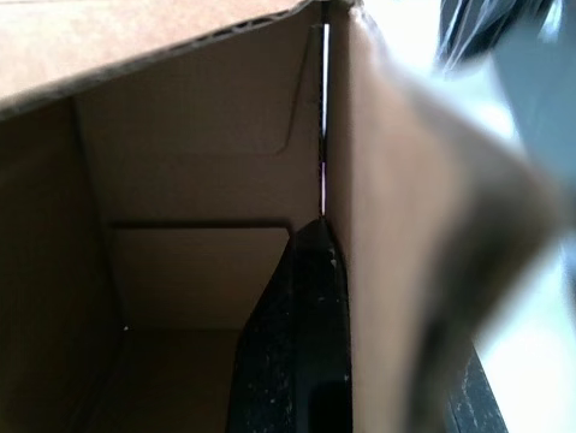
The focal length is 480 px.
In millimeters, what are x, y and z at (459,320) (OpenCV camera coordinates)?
(18, 11, 50)

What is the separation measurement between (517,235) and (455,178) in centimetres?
1.0

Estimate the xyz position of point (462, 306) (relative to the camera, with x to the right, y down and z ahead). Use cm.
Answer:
(1.8, 0.9, 4.9)

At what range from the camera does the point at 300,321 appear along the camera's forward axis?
6.2 cm

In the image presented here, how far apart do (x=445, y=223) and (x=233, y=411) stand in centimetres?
3.2

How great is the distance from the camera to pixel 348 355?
0.198 feet

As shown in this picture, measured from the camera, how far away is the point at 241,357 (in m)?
0.060

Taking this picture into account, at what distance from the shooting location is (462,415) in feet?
0.187

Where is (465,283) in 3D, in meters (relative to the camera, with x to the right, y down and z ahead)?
(0.018, 0.007, 0.048)

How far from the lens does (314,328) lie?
0.062m

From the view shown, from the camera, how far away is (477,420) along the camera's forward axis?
2.25 inches

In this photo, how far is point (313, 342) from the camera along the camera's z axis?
60 millimetres

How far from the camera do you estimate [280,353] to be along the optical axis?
0.059 m

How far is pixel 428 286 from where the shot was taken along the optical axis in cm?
5.0
